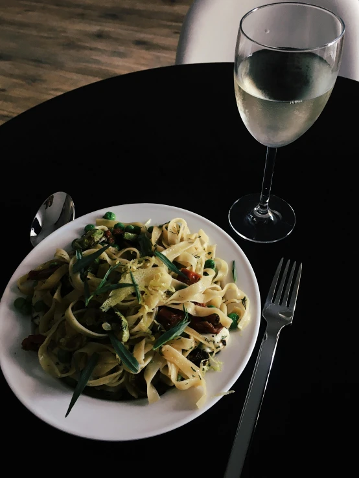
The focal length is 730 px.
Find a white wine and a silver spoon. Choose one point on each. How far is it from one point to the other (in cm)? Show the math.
White wine: at (281, 94), depth: about 55.2 cm
Silver spoon: at (52, 216), depth: about 63.3 cm
Gap across the image: about 20.7 cm
Depth gap = 63.3 - 55.2 = 8.1 cm
Distance = sqrt(gap across the image^2 + depth gap^2) = sqrt(20.7^2 + 8.1^2) = 22.2 cm
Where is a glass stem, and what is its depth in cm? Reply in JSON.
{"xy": [267, 181], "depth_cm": 63.2}
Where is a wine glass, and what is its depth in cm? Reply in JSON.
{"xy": [281, 97], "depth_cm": 55.1}
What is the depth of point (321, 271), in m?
0.595
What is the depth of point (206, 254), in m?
0.581
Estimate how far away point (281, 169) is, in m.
0.694
